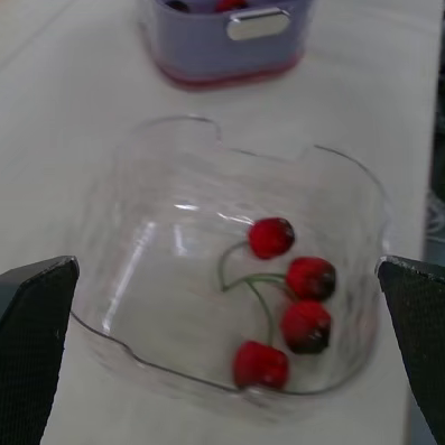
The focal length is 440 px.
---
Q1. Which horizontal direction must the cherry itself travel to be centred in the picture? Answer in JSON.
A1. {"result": "left"}

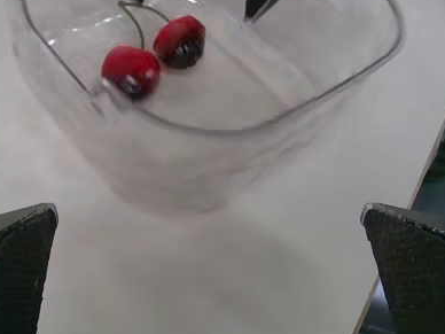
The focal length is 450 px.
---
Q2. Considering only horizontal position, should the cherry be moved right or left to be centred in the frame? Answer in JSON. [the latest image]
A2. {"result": "right"}

